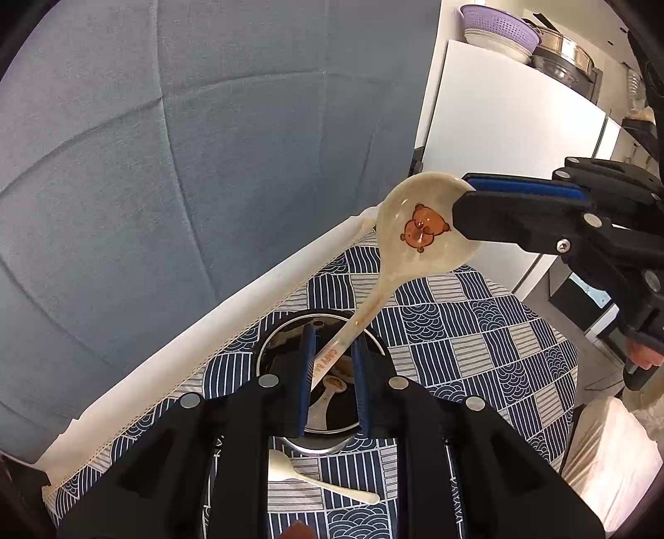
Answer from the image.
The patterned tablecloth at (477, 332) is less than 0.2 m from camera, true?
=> No.
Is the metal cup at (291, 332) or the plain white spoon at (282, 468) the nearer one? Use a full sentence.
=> Comparing the metal cup at (291, 332) and the plain white spoon at (282, 468), the smaller distance from the camera belongs to the metal cup.
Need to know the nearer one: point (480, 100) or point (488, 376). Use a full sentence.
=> Of point (480, 100) and point (488, 376), nearest the camera position is point (488, 376).
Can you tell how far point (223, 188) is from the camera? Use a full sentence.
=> The depth of point (223, 188) is 0.261 m.
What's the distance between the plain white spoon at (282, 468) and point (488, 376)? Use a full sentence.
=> As the crow flies, the plain white spoon at (282, 468) to point (488, 376) is 0.322 m.
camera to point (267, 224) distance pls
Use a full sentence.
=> The camera sees point (267, 224) at a depth of 0.354 m.
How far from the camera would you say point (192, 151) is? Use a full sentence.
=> The camera sees point (192, 151) at a depth of 0.206 m.
